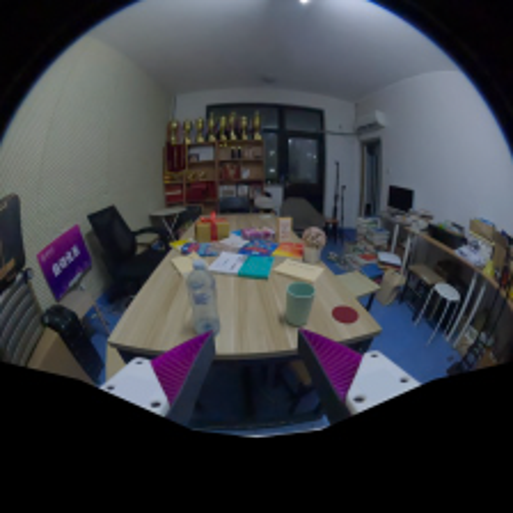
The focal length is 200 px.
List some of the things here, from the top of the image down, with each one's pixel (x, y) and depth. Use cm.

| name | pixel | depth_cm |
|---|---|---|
| gold trophy | [172, 124] | 287.6 |
| black computer monitor | [399, 198] | 234.2 |
| black office chair | [227, 204] | 274.4 |
| gift box | [211, 227] | 118.9 |
| teal book | [255, 266] | 89.7 |
| black office chair | [129, 271] | 142.8 |
| clear plastic bottle | [200, 285] | 44.2 |
| green cup | [298, 296] | 51.4 |
| dark red coaster | [344, 314] | 58.9 |
| white stool | [376, 381] | 6.6 |
| white stool | [136, 383] | 6.7 |

